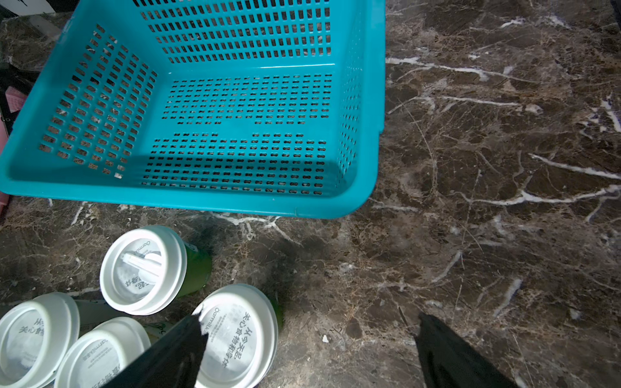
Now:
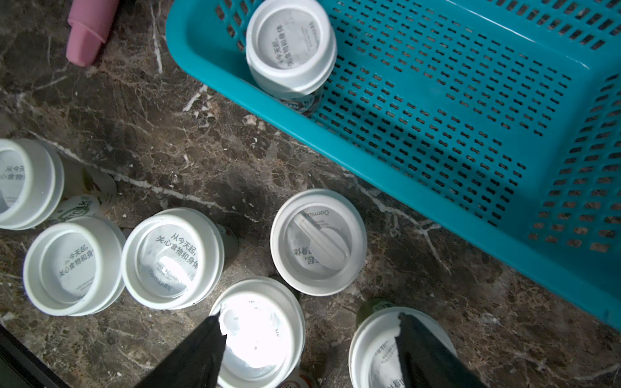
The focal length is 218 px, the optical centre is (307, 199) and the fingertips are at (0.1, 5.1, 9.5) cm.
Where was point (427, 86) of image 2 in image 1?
[240, 124]
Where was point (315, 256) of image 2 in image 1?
[144, 280]
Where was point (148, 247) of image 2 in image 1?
[13, 340]
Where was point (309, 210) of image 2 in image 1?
[134, 247]
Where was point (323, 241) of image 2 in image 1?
[148, 265]
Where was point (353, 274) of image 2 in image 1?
[176, 280]
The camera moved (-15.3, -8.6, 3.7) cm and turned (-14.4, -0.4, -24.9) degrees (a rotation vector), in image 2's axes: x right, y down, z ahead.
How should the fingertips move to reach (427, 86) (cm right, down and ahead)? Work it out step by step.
Match in image 1: (240, 124)
Lens distortion: small
Without the rotation = (240, 124) rotated by (14.4, 0.4, 24.9) degrees = (288, 32)
Disparity in x = 288 - 427 = -139 px
Pixels from centre = 288 - 307 = -19 px
Depth = (focal length · move right - pixels from centre · move ahead) / disparity = (218 · (-15.3) - (-19) · 3.7) / (-139) = (-3335.4 - (-70.3)) / (-139) = -3265.1 / (-139) = 23.5 cm
Right of the camera ≈ 13.0 cm
Down from the camera ≈ -11.3 cm
From the fingertips = (right, down, depth) - fingertips = (13.0, -11.3, 23.5) - (0.1, 5.1, 9.5) = (12.9, -16.4, 14.0) cm
Would closing now pinch that exact spot? no
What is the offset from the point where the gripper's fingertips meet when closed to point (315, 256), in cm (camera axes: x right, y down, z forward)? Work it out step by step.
Match in image 1: (144, 280)
Lens distortion: small
Without the rotation = (144, 280) rotated by (14.4, 0.4, 24.9) degrees = (142, 151)
Disparity in x = 142 - 315 = -173 px
Pixels from centre = 142 - 307 = -165 px
Depth = (focal length · move right - pixels from centre · move ahead) / disparity = (218 · (-15.3) - (-165) · 3.7) / (-173) = (-3335.4 - (-610.5)) / (-173) = -2724.9 / (-173) = 15.8 cm
Right of the camera ≈ 0.6 cm
Down from the camera ≈ 3.9 cm
From the fingertips = (right, down, depth) - fingertips = (0.6, 3.9, 15.8) - (0.1, 5.1, 9.5) = (0.5, -1.2, 6.3) cm
Would closing now pinch that exact spot? no
